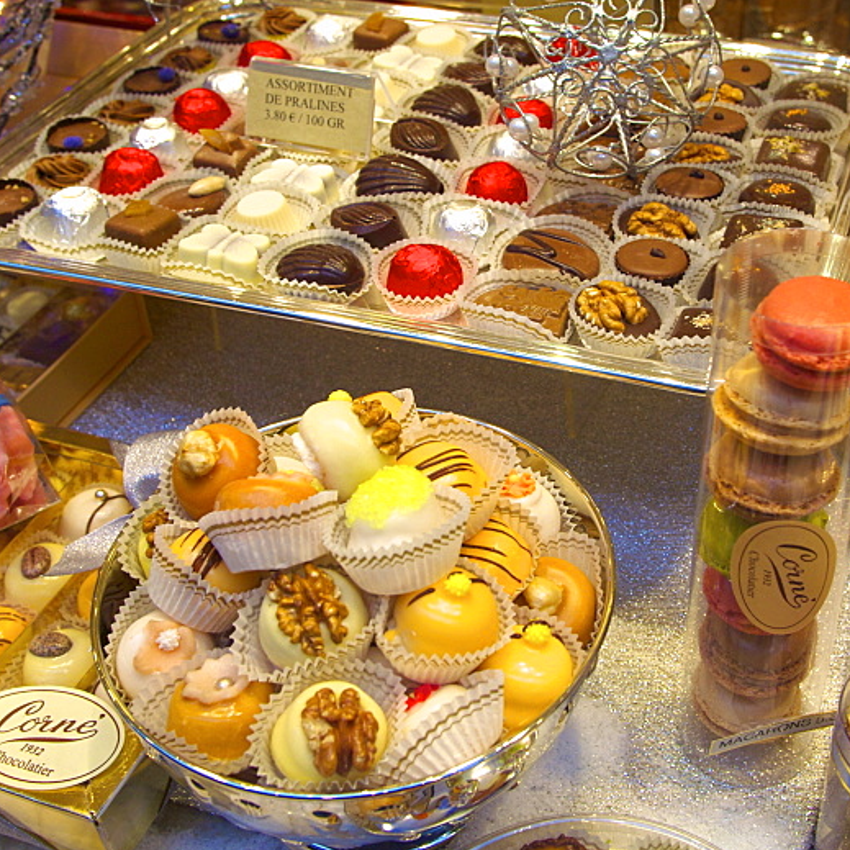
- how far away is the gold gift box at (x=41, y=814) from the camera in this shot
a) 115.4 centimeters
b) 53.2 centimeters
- b) 53.2 centimeters
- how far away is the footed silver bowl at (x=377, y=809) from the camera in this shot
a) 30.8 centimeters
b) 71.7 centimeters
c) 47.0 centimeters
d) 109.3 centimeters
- c) 47.0 centimeters
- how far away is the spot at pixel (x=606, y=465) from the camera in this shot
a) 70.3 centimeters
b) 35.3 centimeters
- a) 70.3 centimeters
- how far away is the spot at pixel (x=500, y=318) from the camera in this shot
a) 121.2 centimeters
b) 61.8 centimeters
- b) 61.8 centimeters
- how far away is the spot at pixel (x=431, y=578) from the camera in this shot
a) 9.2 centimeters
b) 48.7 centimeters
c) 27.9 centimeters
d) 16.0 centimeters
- b) 48.7 centimeters
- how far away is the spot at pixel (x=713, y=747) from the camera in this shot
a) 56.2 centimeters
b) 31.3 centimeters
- a) 56.2 centimeters
